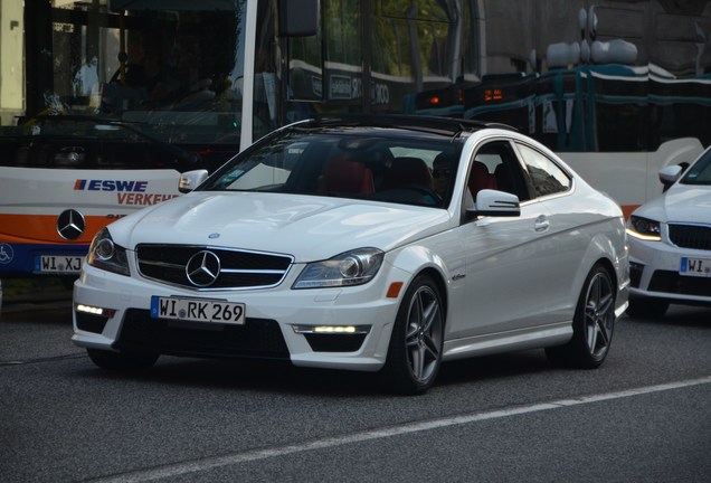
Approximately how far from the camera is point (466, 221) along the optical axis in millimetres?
14323

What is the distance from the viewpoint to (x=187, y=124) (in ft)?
65.6

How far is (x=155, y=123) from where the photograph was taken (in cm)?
1993

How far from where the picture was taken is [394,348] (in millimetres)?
13029

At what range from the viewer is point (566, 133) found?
26260 millimetres

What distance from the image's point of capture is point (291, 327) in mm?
12781

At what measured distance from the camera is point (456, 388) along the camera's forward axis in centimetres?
1426

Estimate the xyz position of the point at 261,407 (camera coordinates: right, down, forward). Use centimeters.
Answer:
(-46, 82, 1247)

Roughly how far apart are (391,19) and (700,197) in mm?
3099

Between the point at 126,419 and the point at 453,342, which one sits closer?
the point at 126,419

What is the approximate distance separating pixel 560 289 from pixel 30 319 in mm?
5869

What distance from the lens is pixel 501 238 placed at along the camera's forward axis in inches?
581

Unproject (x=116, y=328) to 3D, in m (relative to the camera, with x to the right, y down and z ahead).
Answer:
(-1.25, 0.46, 13.32)

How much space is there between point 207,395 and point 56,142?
7.14 metres

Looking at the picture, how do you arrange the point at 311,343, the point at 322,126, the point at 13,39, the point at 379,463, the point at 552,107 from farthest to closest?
the point at 552,107, the point at 13,39, the point at 322,126, the point at 311,343, the point at 379,463

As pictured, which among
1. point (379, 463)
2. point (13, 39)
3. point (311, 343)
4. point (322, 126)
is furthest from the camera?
point (13, 39)

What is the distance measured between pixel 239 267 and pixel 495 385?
2.34 meters

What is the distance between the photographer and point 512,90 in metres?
24.8

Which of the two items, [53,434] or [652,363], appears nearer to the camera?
[53,434]

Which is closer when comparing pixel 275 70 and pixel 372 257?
pixel 372 257

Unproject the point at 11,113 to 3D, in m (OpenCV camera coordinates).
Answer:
(-2.67, -1.00, 19.70)

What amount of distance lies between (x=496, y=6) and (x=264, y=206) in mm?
10896

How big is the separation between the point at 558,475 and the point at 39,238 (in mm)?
9827
